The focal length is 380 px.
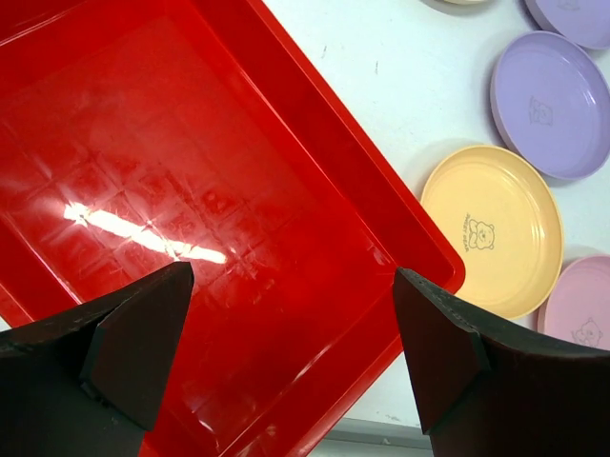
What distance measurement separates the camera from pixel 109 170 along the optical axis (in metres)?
0.327

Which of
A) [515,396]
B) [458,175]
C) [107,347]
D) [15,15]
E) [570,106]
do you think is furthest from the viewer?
[570,106]

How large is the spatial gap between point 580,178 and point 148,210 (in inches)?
20.49

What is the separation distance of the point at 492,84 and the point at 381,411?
402mm

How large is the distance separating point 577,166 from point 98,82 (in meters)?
0.576

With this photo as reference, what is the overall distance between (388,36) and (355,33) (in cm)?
4.3

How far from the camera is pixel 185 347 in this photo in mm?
325

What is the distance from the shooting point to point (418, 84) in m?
0.439

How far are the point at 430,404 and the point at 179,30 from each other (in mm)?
387

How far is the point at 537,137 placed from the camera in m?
0.482

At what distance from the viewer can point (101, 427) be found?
87 millimetres

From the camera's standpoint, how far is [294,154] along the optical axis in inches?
14.84

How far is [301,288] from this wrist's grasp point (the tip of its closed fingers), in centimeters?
21.5

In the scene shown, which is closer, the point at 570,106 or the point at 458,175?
the point at 458,175

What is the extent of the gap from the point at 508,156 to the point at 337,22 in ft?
0.826

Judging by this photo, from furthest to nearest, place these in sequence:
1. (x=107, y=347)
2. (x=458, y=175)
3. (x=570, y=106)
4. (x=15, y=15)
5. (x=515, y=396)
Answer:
(x=570, y=106)
(x=458, y=175)
(x=15, y=15)
(x=107, y=347)
(x=515, y=396)

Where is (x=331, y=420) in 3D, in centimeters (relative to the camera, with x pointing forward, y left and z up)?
(28.2, -2.0, -14.3)

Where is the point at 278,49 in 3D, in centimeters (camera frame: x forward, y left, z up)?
(31.6, 2.2, 15.6)

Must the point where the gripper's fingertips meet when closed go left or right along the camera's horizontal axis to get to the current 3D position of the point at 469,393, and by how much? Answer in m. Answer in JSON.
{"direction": "right", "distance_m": 0.041}

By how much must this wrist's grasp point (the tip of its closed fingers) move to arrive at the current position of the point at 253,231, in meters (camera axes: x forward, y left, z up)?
(0.206, 0.043, 0.017)

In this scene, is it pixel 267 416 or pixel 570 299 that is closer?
pixel 267 416

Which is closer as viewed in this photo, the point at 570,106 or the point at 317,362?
the point at 317,362

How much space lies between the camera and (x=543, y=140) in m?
0.485

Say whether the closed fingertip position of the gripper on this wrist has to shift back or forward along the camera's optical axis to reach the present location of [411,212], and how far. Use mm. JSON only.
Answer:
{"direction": "forward", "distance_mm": 178}

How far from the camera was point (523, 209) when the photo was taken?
0.458 m

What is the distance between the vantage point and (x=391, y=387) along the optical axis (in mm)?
381

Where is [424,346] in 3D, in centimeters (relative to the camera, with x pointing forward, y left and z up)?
(10.9, -3.5, -3.3)
